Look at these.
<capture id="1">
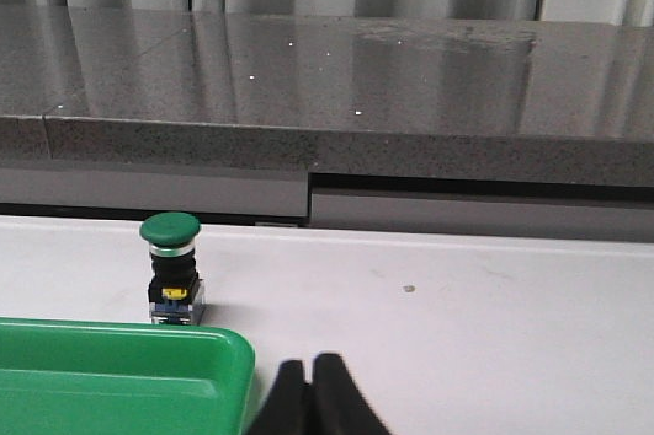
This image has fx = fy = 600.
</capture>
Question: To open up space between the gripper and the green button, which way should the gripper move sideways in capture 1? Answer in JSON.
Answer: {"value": "right"}

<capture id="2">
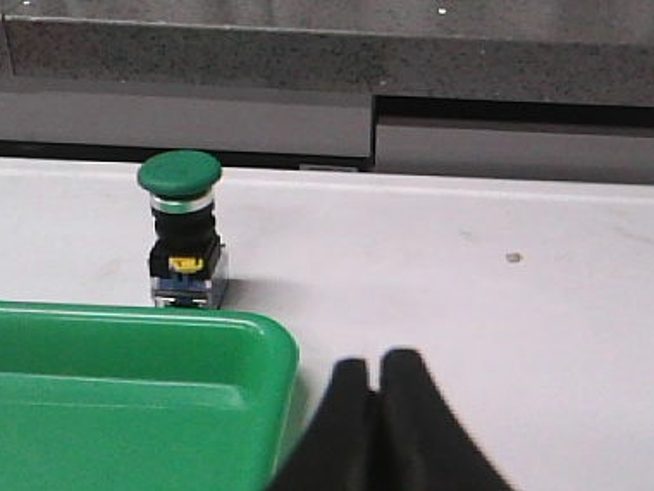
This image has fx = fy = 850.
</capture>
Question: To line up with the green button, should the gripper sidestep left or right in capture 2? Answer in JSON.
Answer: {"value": "left"}

